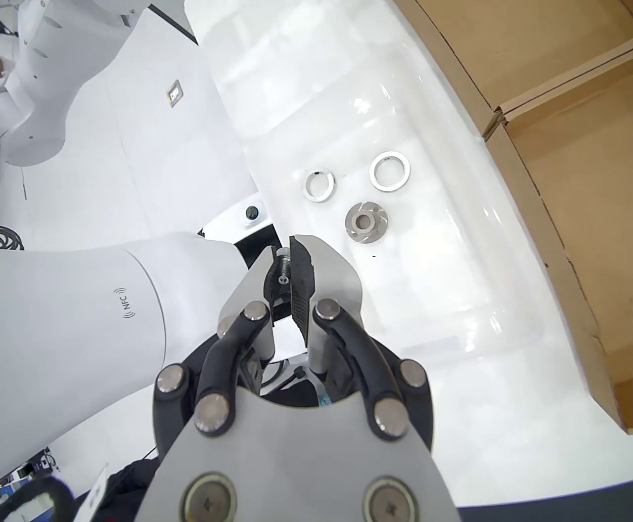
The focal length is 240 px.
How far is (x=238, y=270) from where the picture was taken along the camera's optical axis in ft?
1.458

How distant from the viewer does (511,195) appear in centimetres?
24.9

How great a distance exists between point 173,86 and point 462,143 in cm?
176.8

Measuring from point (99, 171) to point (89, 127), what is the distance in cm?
44.9

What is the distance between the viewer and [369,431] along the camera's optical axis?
5.5 centimetres

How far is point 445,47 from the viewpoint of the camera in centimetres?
21.7

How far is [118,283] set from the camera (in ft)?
0.956

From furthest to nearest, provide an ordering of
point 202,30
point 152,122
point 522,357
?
point 152,122, point 202,30, point 522,357

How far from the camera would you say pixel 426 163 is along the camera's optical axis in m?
0.285

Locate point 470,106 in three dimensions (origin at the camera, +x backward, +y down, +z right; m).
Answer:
(-0.240, -0.160, 0.180)

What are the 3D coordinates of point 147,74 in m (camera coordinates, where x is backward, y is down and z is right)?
(-1.599, -1.264, -1.097)

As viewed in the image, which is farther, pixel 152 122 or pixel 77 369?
pixel 152 122

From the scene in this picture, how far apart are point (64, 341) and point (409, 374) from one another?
0.321 metres

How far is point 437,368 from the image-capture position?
0.303m

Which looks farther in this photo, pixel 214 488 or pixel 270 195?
pixel 270 195

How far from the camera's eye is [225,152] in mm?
1225

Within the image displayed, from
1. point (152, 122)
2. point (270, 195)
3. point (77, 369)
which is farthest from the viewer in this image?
point (152, 122)

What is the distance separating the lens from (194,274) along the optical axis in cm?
35.7

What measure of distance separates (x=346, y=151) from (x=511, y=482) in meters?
0.494

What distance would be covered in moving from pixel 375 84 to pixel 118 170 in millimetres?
2136

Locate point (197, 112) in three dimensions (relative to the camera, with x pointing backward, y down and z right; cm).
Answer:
(-129.7, -78.7, -58.9)

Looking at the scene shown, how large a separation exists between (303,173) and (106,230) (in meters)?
2.152

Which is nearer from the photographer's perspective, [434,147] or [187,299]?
[434,147]
